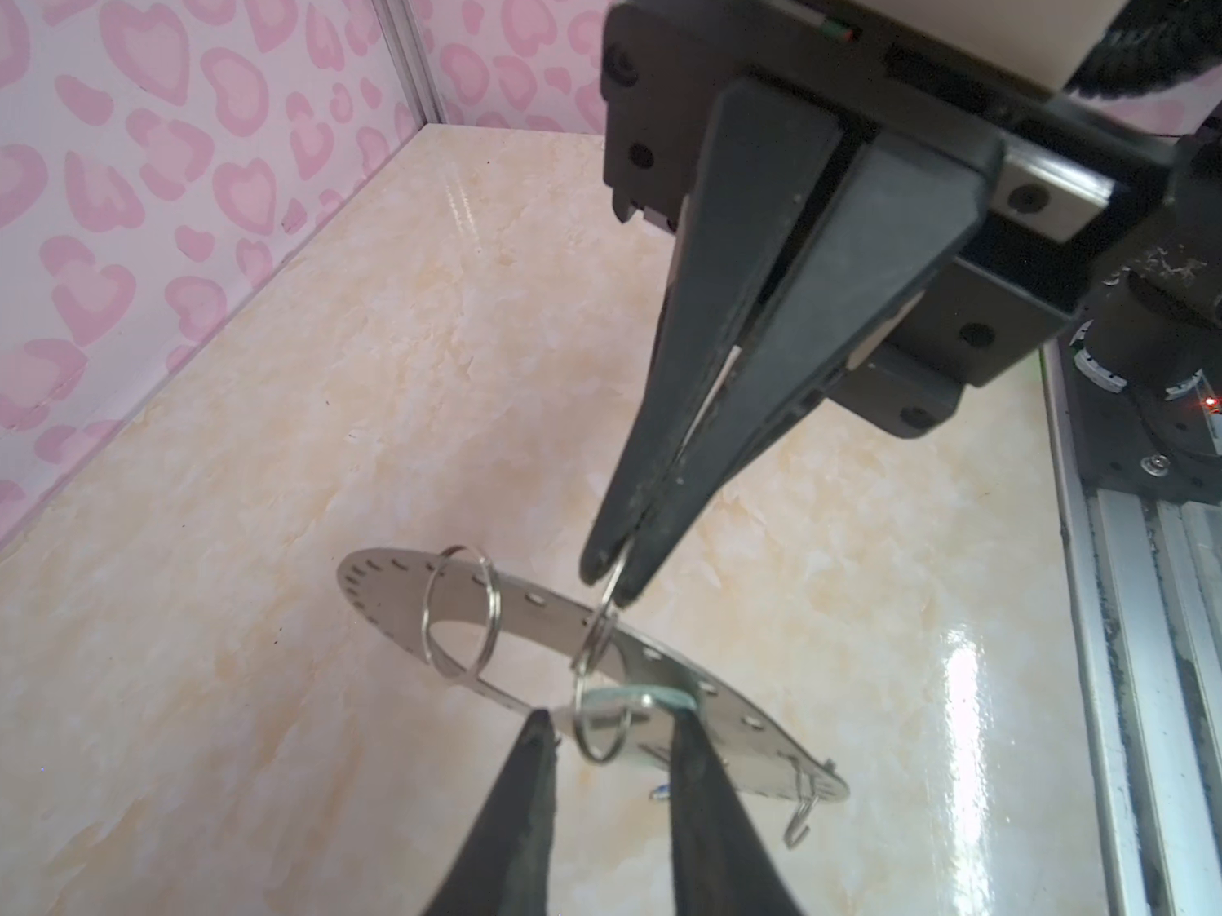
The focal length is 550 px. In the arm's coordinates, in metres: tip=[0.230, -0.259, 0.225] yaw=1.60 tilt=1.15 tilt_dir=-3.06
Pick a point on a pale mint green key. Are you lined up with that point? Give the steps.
Pale mint green key: at (642, 694)
Where the gripper would land if it went straight down: (619, 750)
Gap right in the picture ≈ 0.005 m
Gap up in the picture ≈ 0.005 m
Picture right, in the arm's axes = (cos(yaw), sin(yaw)) = (cos(1.60), sin(1.60)) = (-0.029, 1.000)
Picture up, in the arm's axes = (-sin(yaw), cos(yaw)) = (-1.000, -0.029)
Move = gap right * picture right + gap up * picture up = 0.005 * (-0.029, 1.000) + 0.005 * (-1.000, -0.029) = (-0.005, 0.005) m
New position = tip + move = (0.230, -0.259) + (-0.005, 0.005) = (0.225, -0.254) m
Length of the move = sqrt((-0.005)^2 + 0.005^2) = 0.007 m
Lined up (within 0.02 m)? 0.007 < 0.02, so yes
